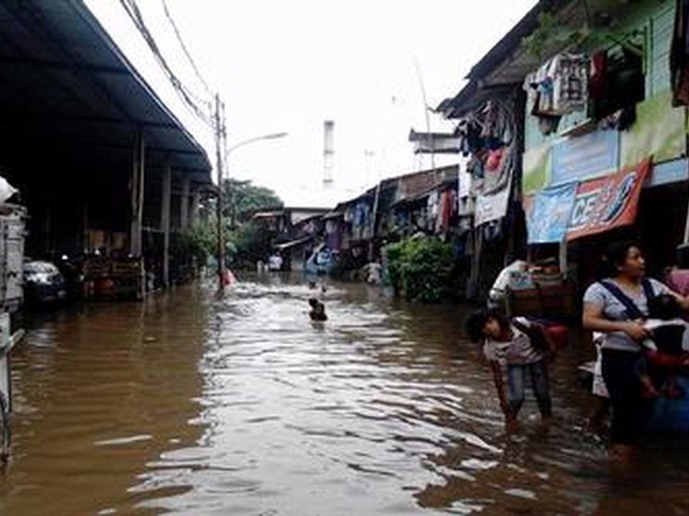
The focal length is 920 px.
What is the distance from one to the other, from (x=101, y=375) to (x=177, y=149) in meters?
20.6

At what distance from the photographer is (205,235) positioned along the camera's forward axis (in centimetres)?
3713

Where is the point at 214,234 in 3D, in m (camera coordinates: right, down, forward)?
(-5.58, -1.01, 39.44)

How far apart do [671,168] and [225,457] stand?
7.88 m

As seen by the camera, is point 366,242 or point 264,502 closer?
point 264,502

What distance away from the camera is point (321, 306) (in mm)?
18963

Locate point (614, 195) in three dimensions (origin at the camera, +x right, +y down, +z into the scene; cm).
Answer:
(394, -91, 1330)

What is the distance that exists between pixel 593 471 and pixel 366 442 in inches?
73.1

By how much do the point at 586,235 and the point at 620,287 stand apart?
26.2 feet

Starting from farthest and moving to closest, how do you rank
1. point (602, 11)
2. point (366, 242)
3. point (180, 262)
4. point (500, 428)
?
1. point (366, 242)
2. point (180, 262)
3. point (602, 11)
4. point (500, 428)

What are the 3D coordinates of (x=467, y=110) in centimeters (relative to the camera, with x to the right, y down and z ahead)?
(300, -361, 2235)

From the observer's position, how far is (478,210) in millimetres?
21702

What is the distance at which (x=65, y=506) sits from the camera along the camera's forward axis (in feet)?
17.6

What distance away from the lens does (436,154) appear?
126 ft

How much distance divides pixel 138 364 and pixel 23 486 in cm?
606

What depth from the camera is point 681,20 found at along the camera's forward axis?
22.7 ft

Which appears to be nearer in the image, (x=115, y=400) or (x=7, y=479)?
(x=7, y=479)

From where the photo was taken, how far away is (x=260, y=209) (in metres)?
71.8

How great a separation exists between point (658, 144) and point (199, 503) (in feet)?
29.6

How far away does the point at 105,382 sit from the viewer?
10302 mm

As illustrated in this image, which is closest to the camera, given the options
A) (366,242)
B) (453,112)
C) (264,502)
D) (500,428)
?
(264,502)

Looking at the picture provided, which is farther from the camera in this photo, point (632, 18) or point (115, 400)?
point (632, 18)

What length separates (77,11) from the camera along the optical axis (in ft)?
46.7
